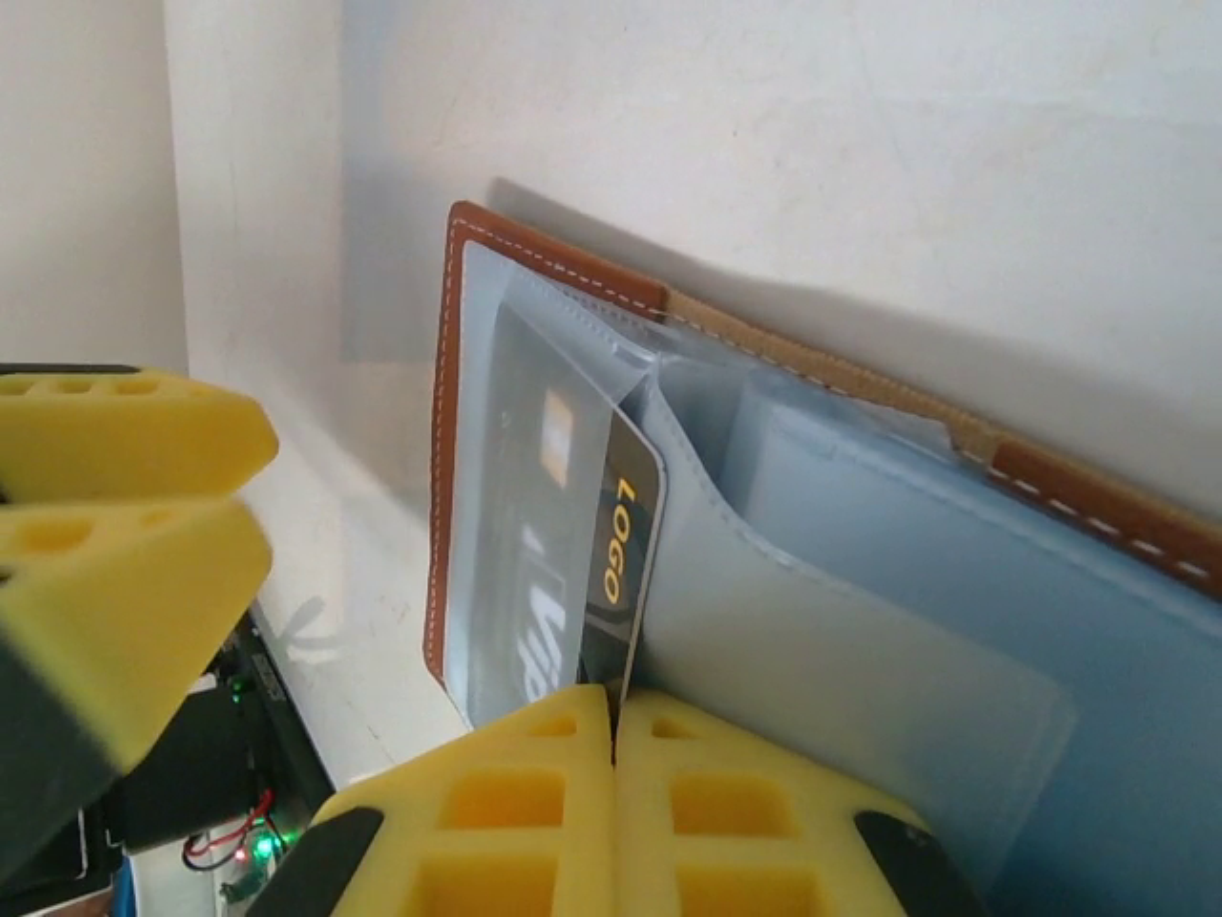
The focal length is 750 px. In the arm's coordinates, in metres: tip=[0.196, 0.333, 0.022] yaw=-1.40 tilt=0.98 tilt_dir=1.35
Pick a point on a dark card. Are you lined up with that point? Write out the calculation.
Dark card: at (621, 554)
Where the gripper would land if lowered vertically: (695, 700)
Gap right in the image ≈ 0.001 m
Gap up in the image ≈ 0.022 m
Image right, in the arm's axes = (cos(yaw), sin(yaw)) = (cos(-1.40), sin(-1.40)) = (0.170, -0.985)
Image up, in the arm's axes = (-sin(yaw), cos(yaw)) = (0.985, 0.170)
Move = gap right * image right + gap up * image up = 0.001 * (0.170, -0.985) + 0.022 * (0.985, 0.170) = (0.022, 0.003) m
Goal = tip + move = (0.196, 0.333) + (0.022, 0.003) = (0.218, 0.336) m
Length of the move = sqrt(0.022^2 + 0.003^2) = 0.022 m
Lined up (within 0.02 m)? 0.022 >= 0.02, so no
